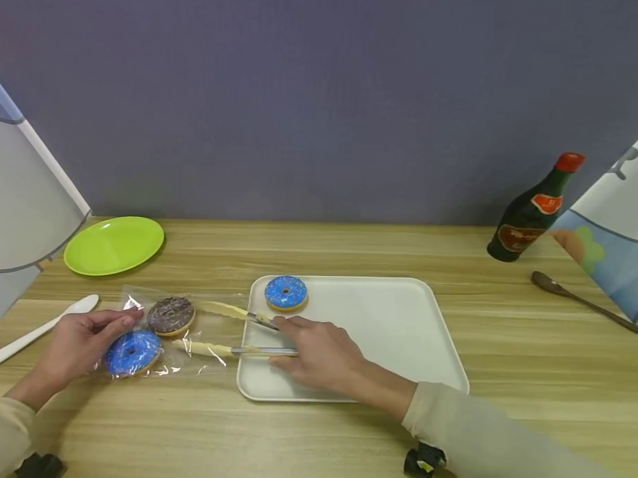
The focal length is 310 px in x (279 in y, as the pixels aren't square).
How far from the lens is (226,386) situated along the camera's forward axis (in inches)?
15.94

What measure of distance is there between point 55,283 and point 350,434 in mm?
538

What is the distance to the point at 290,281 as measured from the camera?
0.513 m

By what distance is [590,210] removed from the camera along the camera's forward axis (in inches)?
24.80

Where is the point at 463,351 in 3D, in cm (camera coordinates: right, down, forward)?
(20.7, 18.0, 47.0)

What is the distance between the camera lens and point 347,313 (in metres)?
0.506

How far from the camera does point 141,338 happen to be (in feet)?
1.381

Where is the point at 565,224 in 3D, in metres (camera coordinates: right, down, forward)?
(0.505, -0.033, 0.685)

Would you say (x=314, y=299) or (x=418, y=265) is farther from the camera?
(x=418, y=265)

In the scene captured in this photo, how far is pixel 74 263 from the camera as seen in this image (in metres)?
0.527

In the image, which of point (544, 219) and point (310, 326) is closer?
point (310, 326)

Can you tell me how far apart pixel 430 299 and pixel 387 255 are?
124 mm

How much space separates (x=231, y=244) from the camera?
0.610 m

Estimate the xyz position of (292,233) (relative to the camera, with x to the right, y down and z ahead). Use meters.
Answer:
(-0.055, -0.014, 0.639)

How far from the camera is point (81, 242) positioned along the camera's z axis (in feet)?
1.813

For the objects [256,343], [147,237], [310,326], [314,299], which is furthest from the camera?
[147,237]

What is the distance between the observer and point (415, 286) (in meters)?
0.555

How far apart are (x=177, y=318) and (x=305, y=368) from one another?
0.215m

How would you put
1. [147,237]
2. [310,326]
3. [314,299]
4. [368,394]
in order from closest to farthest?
1. [368,394]
2. [310,326]
3. [314,299]
4. [147,237]

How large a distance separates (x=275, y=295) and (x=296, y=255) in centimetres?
13.2

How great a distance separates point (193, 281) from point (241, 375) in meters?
0.206

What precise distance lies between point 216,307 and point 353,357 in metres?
0.219
